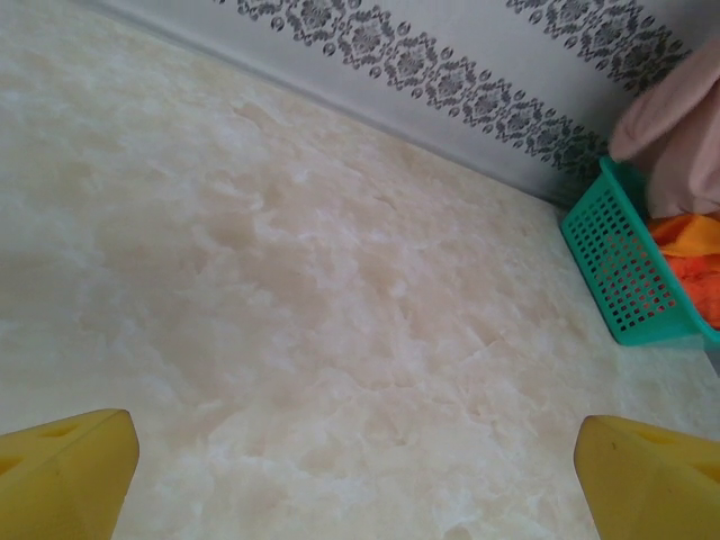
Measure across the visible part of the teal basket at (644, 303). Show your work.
Actual span ≈ 24.1 cm
Edge pixels: (591, 185), (672, 346)
Apparent span = sqrt((672 - 591)^2 + (346 - 185)^2) = 180 px
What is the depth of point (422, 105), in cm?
54.6
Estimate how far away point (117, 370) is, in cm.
24.9
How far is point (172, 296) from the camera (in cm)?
28.8
